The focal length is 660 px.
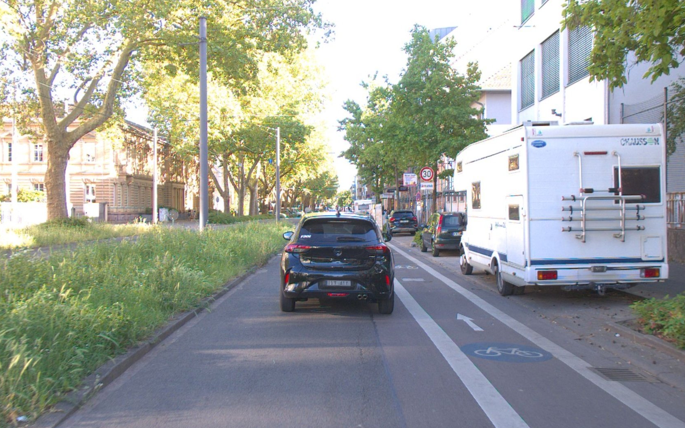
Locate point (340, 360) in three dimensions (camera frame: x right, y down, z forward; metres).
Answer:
(-0.02, 1.50, 7.10)

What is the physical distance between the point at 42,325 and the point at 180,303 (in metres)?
3.66

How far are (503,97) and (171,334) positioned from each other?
3266 cm

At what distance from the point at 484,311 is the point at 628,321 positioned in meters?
2.21

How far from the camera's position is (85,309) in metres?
7.30

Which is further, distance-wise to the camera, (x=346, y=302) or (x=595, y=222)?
(x=595, y=222)

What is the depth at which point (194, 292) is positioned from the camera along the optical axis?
1023 centimetres

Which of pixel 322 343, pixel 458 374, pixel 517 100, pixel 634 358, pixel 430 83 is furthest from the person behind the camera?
pixel 517 100

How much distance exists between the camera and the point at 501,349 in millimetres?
7919

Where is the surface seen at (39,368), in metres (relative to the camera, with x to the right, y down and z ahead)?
(-2.36, 1.15, 5.18)

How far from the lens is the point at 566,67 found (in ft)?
81.1

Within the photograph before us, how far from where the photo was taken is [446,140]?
27527 millimetres

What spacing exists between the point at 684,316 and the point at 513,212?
4.02 metres

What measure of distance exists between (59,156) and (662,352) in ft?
98.6

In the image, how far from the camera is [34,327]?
225 inches

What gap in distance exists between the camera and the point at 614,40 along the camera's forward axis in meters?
8.94

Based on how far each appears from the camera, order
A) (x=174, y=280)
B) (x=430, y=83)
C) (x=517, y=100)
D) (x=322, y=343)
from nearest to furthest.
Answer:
(x=322, y=343) → (x=174, y=280) → (x=430, y=83) → (x=517, y=100)

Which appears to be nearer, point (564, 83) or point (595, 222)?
point (595, 222)

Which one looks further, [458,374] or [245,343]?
[245,343]

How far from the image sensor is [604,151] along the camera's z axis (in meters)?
10.3

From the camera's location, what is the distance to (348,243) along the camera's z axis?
919cm

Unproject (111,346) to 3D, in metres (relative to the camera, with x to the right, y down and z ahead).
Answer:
(-2.29, 1.25, 6.60)

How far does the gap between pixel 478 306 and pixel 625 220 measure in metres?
2.78
